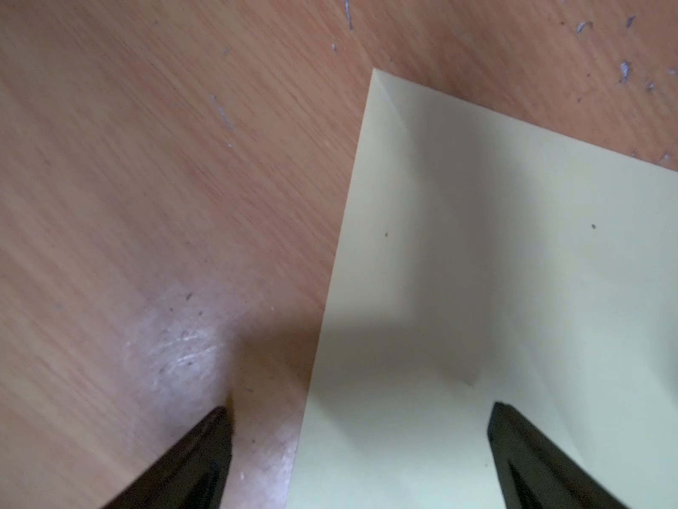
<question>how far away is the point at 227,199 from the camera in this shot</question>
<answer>4.1 inches.</answer>
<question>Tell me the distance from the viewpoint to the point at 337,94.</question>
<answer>4.2 inches.</answer>
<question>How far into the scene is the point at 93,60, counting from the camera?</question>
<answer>4.0 inches.</answer>
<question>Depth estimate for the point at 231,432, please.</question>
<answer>4.2 inches.</answer>
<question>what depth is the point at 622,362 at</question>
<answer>4.5 inches.</answer>
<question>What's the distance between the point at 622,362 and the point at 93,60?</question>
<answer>9.0 inches.</answer>
